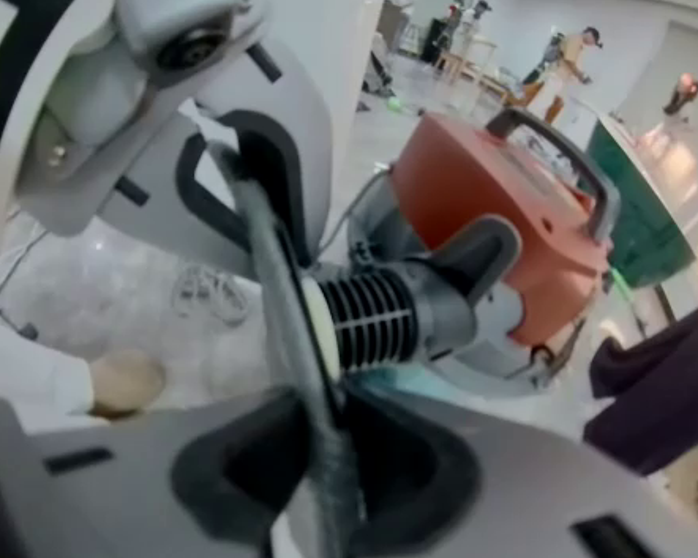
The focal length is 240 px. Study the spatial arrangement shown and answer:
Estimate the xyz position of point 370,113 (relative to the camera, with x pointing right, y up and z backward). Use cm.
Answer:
(15.0, 104.5, -130.5)

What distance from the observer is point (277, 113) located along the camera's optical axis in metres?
0.093

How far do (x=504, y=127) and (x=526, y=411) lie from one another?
70.7 cm

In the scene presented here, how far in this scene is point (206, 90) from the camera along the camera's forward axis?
85 millimetres

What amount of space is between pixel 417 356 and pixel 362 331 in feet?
0.123

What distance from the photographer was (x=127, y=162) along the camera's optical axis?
0.083m

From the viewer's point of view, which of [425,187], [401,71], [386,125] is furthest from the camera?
[401,71]

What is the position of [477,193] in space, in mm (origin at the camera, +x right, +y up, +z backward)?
(78, 50, -130)

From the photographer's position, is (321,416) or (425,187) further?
(425,187)

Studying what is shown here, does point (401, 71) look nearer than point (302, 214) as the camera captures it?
No

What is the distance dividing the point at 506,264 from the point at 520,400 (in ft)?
2.248

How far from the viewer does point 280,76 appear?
89 millimetres

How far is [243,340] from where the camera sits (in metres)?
0.460

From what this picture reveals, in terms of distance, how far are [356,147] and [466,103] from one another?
2316mm

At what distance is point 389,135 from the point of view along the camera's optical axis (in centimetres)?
116.1

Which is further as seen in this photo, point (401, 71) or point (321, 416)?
point (401, 71)

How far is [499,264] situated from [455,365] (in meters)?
0.100

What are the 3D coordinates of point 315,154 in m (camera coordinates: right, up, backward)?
(-0.017, 0.064, -0.112)

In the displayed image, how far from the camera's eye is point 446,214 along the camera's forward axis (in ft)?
0.489

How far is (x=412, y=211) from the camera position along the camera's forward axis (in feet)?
0.564

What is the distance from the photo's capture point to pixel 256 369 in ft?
1.443

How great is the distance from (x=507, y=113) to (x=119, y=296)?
77.0 cm

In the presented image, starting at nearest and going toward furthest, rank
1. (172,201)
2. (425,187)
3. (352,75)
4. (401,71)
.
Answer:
(172,201)
(425,187)
(352,75)
(401,71)
